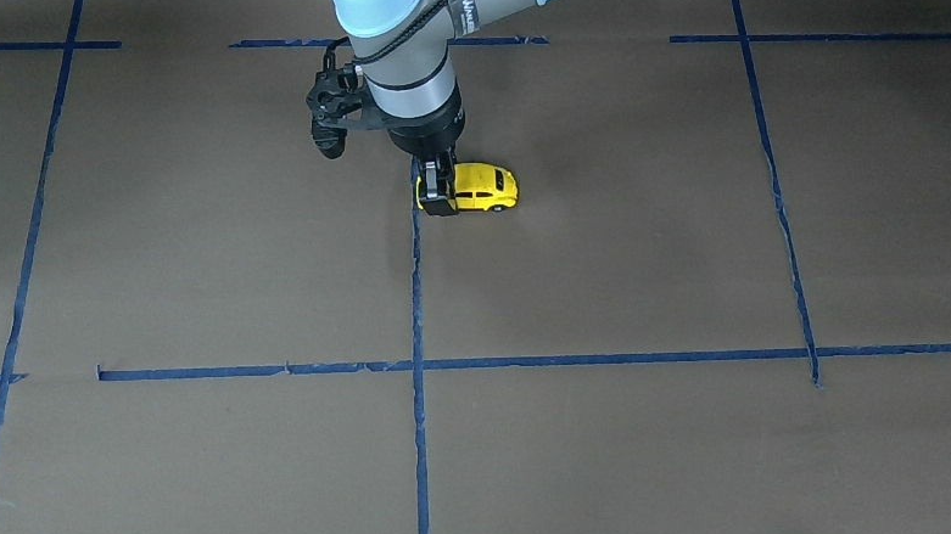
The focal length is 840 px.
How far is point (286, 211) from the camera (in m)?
0.891
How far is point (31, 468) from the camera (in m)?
0.781
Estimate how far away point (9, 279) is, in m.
0.850
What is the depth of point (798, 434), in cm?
81.8
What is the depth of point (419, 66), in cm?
67.5
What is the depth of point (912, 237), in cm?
91.9
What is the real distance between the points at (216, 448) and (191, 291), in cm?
16.5
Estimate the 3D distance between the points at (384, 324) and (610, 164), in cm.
31.0
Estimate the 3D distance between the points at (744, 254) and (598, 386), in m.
0.222
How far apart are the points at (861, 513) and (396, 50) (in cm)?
59.9
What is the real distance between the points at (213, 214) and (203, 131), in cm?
10.5
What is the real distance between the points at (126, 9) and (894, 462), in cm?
97.6
